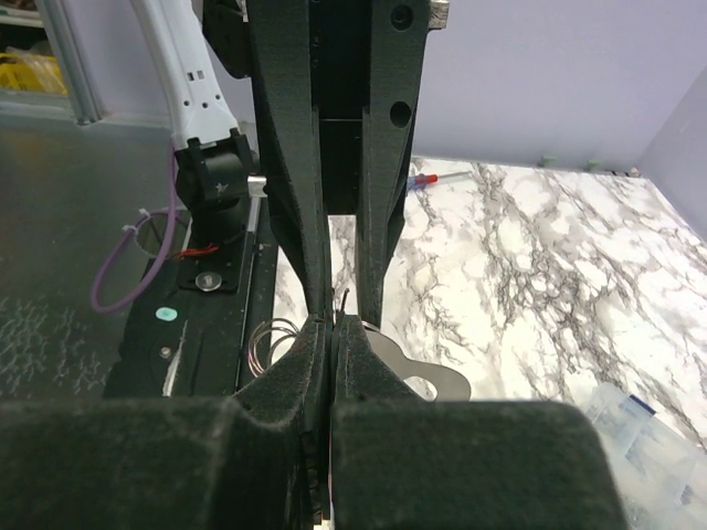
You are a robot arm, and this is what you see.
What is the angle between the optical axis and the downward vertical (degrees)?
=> 43
